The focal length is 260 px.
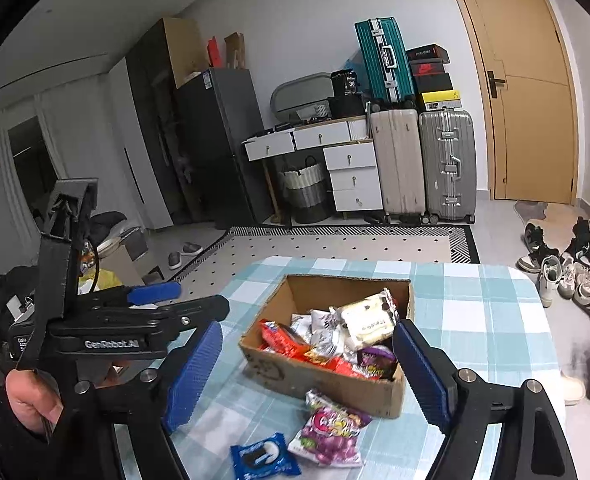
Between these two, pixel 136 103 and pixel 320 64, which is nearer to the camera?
pixel 320 64

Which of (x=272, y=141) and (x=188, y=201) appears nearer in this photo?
(x=272, y=141)

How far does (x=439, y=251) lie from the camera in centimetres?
143.4

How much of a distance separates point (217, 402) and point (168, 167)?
305.7 centimetres

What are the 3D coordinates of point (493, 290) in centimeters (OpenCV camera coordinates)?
(39.9, 9.6, 40.0)

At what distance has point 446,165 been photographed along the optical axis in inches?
59.16

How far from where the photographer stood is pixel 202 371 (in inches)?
3.75

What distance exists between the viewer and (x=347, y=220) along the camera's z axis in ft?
6.986

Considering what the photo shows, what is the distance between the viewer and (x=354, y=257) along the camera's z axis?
162.2 cm

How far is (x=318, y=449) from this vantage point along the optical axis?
22.6 cm

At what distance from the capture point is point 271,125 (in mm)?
2465

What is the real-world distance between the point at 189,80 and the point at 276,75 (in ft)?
2.789

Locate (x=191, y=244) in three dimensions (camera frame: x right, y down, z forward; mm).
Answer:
(-1000, 33, 2345)

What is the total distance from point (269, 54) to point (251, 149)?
1067mm

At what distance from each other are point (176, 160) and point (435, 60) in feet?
9.030

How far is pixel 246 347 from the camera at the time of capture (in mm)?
311

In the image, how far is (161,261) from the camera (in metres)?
2.345

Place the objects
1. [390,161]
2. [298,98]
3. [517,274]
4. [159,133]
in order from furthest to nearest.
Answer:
[159,133] > [298,98] > [390,161] > [517,274]

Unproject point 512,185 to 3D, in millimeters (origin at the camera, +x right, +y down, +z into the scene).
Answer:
(1972, -538, 1700)

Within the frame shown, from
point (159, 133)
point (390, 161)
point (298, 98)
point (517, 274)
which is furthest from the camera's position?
point (159, 133)

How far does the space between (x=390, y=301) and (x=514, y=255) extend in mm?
1471

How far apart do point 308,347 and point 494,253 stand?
59.76 inches
